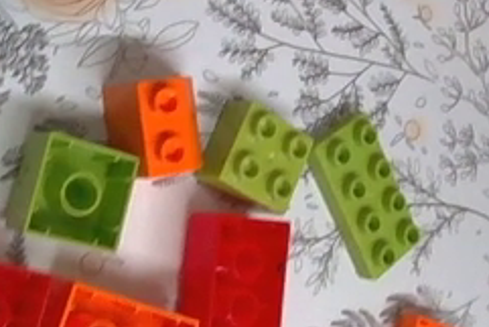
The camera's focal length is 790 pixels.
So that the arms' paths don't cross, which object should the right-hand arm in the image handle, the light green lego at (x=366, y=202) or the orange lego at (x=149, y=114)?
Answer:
The light green lego.
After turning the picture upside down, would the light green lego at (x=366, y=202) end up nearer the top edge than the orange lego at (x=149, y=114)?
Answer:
Yes.
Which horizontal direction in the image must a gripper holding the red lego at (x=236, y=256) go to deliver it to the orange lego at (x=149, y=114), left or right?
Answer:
Left.
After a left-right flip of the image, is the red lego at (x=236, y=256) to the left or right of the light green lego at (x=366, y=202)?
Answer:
Right.
